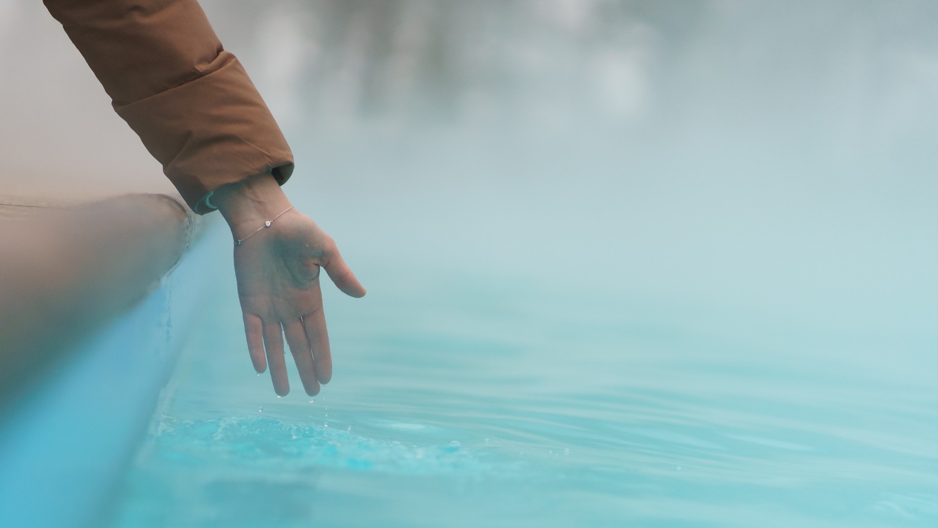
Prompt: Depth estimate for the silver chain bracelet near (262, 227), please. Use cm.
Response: 92.9 cm

